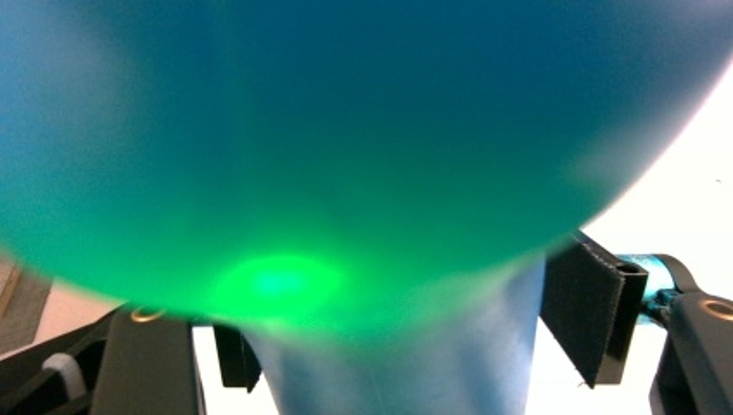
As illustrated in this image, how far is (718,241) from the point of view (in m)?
0.17

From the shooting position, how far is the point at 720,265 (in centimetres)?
16.3

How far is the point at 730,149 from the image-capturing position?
0.700 ft

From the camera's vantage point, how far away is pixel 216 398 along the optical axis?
149mm

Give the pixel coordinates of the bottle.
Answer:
[346,130]

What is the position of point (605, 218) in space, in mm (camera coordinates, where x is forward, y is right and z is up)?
(189, 122, -6)

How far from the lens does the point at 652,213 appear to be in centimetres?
18.8

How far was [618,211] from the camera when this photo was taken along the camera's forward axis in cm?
19.2

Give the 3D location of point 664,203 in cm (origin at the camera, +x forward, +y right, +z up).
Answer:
(19.2, 15.4, 0.2)

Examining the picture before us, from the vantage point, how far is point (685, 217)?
0.18 m

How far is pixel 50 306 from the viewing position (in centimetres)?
103.6
